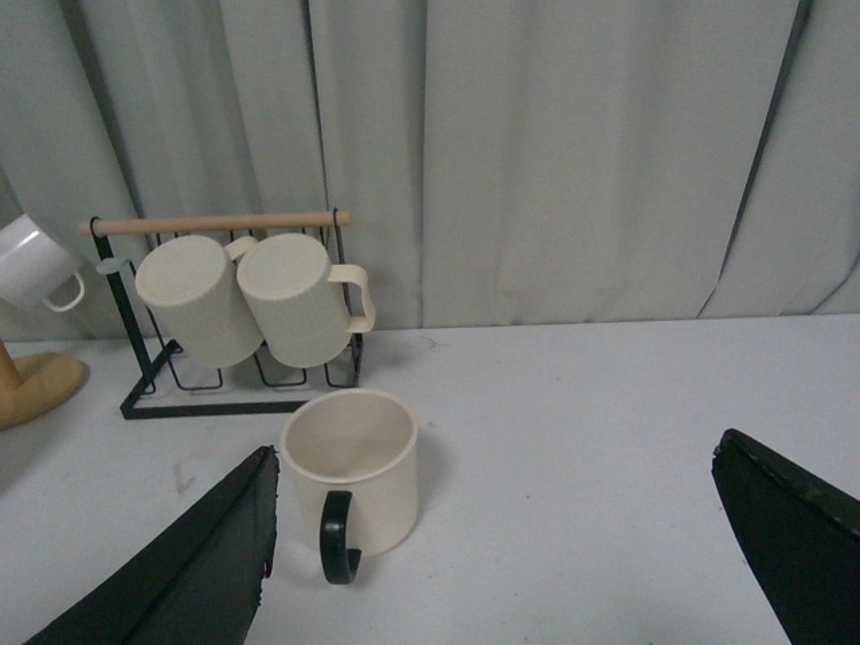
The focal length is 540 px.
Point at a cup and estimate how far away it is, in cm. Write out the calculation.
Pixel: (347, 444)
Opposite edges: (335, 393), (384, 549)
Span in pixels = √((384 - 335)² + (549 - 393)²) = 164 px
Physical span ≈ 11.8 cm
Distance = focal length · physical span / span in pixels = 540 · 11.8 / 164 = 38.9 cm
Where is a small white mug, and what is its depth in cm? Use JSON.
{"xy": [186, 285], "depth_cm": 42.5}
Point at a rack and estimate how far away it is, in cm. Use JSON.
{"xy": [327, 222], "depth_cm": 48.6}
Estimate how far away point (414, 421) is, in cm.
37.0
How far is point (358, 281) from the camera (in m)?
0.440
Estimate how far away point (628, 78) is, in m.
0.486
